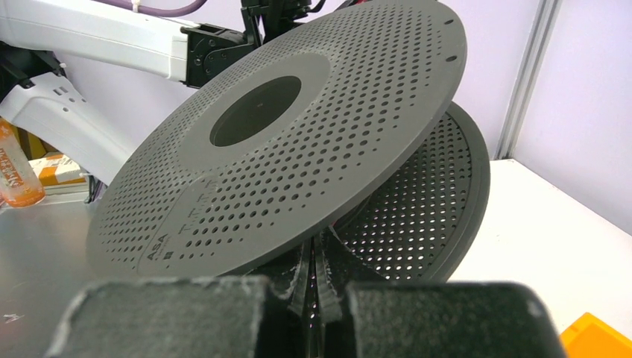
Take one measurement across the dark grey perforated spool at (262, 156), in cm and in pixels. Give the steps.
Real size: about 16.7 cm
Opposite edges: (99, 269), (459, 21)
Apparent size = sqrt((459 - 99)^2 + (269 - 21)^2) = 437 px
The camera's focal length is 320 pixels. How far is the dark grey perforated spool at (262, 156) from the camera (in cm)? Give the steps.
Depth = focal length * real size / apparent size = 320 * 16.7 / 437 = 12.2 cm
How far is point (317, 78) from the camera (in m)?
0.149
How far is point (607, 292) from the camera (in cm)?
45.9
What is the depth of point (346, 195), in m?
0.090
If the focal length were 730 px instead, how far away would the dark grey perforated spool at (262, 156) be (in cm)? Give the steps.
Depth = focal length * real size / apparent size = 730 * 16.7 / 437 = 27.9 cm
